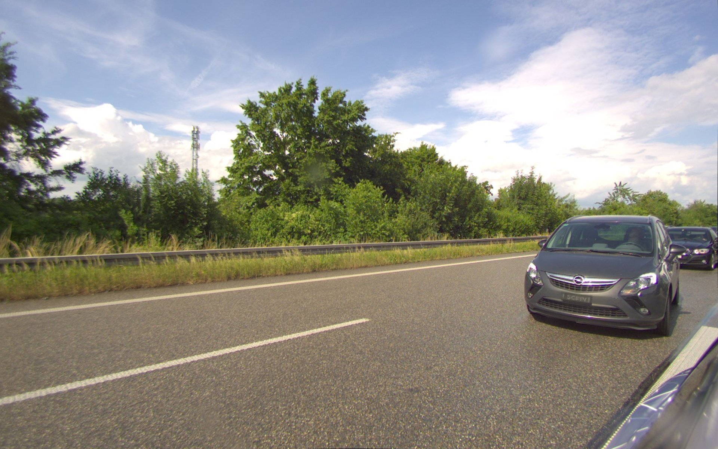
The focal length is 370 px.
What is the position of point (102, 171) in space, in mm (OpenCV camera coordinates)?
(-9754, -1794, 14371)

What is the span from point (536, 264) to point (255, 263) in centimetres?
721

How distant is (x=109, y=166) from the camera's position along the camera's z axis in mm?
14105

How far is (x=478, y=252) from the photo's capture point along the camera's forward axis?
17.7m

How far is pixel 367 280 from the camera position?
30.7ft

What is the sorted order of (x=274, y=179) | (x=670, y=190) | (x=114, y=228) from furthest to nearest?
(x=670, y=190) → (x=274, y=179) → (x=114, y=228)

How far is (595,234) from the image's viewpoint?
7.19 metres

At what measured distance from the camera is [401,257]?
1417 centimetres

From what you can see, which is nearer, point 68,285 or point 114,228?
point 68,285

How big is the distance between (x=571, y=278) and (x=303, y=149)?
755 inches

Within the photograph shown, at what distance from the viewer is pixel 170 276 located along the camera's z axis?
879cm

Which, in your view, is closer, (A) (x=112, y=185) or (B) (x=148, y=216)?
(B) (x=148, y=216)

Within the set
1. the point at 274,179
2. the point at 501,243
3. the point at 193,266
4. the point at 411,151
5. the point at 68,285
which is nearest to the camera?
the point at 68,285

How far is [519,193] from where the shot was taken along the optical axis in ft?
99.9

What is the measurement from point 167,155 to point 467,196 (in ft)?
63.3

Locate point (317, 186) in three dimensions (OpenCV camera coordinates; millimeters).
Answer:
(-2120, -1851, 21335)

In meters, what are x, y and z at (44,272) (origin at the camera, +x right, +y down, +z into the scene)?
(-6.31, 1.03, 7.57)

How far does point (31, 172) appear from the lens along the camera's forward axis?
60.2ft

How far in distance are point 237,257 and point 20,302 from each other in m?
4.68

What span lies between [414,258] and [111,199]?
35.2 ft

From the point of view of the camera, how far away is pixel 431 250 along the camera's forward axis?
15593mm

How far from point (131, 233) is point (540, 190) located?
1276 inches

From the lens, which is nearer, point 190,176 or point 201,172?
point 190,176
